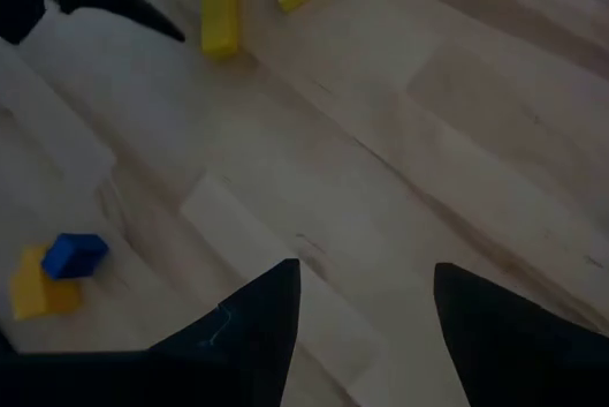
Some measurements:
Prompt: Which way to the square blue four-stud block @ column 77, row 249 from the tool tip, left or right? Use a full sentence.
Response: Relative to the gripper, the square blue four-stud block @ column 77, row 249 is on the left.

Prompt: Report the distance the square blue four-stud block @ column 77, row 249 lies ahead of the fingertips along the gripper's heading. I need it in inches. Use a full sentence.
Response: The forward offset of the square blue four-stud block @ column 77, row 249 from the gripper's fingertips along the gripper's pointing direction is 6.5 in.

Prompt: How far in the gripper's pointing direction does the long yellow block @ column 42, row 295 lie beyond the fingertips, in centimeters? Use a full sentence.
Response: Moving straight along its axis, the tool tip reaches the level of the long yellow block @ column 42, row 295 after 15.4 cm.

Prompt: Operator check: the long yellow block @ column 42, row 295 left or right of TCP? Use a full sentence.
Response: Measured against the claw, the long yellow block @ column 42, row 295 lies left.

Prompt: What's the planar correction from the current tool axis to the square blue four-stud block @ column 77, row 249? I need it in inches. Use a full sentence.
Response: The alignment correction needed for the square blue four-stud block @ column 77, row 249 in the gripper frame is 8.4 in to the left and 3.0 in down.

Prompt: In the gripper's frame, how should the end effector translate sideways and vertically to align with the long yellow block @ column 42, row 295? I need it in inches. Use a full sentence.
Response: The alignment correction needed for the long yellow block @ column 42, row 295 in the gripper frame is 9.6 in to the left and 4.3 in down.

